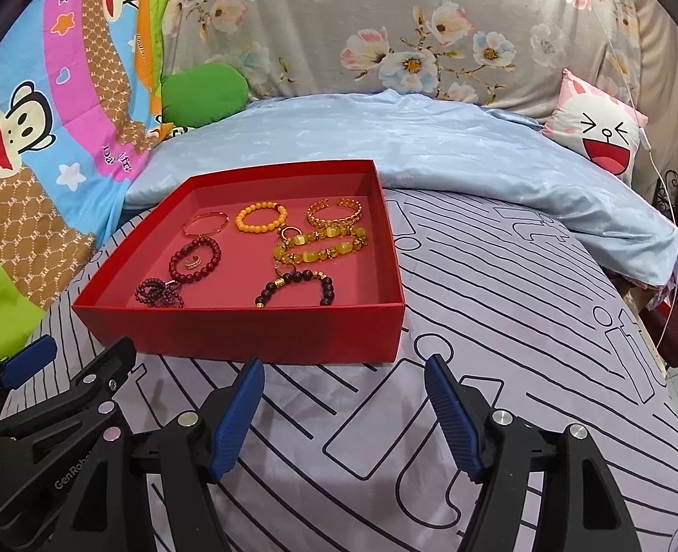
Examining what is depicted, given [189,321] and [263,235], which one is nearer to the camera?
[189,321]

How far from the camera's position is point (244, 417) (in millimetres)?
86

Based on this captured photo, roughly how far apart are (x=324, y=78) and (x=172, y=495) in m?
1.157

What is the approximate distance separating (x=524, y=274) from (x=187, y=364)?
0.284 m

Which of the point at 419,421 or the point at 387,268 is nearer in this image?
the point at 419,421

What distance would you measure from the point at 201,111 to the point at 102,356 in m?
0.958

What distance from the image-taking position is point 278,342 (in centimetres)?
15.1

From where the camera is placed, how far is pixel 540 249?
249 mm

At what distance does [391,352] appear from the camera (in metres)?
0.155

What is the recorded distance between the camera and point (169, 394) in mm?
149

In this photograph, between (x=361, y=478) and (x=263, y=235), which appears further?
(x=263, y=235)

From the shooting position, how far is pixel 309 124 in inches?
22.48

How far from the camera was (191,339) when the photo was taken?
154 millimetres

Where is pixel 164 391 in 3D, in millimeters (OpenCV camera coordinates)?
(-115, 74, 151)

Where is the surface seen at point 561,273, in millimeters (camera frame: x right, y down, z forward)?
(219, -6, 218)

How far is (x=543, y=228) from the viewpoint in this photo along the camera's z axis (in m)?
0.288

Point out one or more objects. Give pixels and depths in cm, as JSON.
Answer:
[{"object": "red tray", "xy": [251, 335], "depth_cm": 14.7}]

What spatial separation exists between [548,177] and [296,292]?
43.1 centimetres
